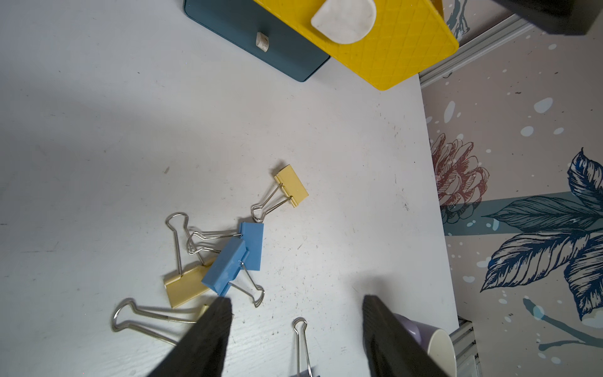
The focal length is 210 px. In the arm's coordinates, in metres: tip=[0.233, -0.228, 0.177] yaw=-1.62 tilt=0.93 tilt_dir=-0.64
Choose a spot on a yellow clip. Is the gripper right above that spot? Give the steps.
Yellow clip: at (185, 288)
Going straight down, the gripper lands at: (209, 272)
Offset right in the picture ≈ -0.017 m
Offset up in the picture ≈ -0.014 m
Picture right, in the arm's axes = (cos(yaw), sin(yaw)) = (cos(-1.62), sin(-1.62)) = (-0.049, -0.999)
Picture up, in the arm's axes = (-sin(yaw), cos(yaw)) = (0.999, -0.049)
Move = offset right × picture right + offset up × picture up = -0.017 × (-0.049, -0.999) + (-0.014) × (0.999, -0.049) = (-0.013, 0.018) m
Target = tip + move = (0.233, -0.228) + (-0.013, 0.018) = (0.220, -0.210) m
Distance to move = √((-0.013)² + 0.018²) = 0.022 m
Lined up (within 0.02 m)? 0.022 ≥ 0.02, so no
